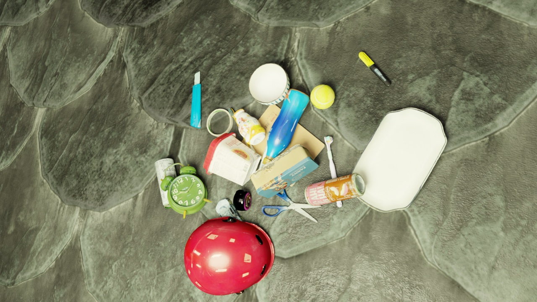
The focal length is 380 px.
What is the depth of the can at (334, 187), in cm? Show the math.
Edges: (305, 197), (364, 182)
True size ≈ 15.3 cm
Size in pixels = √((364 - 305)² + (197 - 182)²) = 61 px
Distance from the camera = focal length · true size / size in pixels = 380 · 15.3 / 61 = 95.3 cm
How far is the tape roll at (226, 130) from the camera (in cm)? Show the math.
Edges: (219, 108), (219, 136)
True size ≈ 8.6 cm
Size in pixels = 136 - 108 = 28 px
Distance from the camera = focal length · true size / size in pixels = 380 · 8.6 / 28 = 116.7 cm
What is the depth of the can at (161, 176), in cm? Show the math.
Edges: (160, 159), (169, 207)
True size ≈ 15.0 cm
Size in pixels = √((169 - 160)² + (207 - 159)²) = 49 px
Distance from the camera = focal length · true size / size in pixels = 380 · 15.0 / 49 = 116.3 cm
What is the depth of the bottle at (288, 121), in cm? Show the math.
Edges: (299, 90), (266, 163)
True size ≈ 21.9 cm
Size in pixels = √((299 - 266)² + (163 - 90)²) = 80 px
Distance from the camera = focal length · true size / size in pixels = 380 · 21.9 / 80 = 104.0 cm
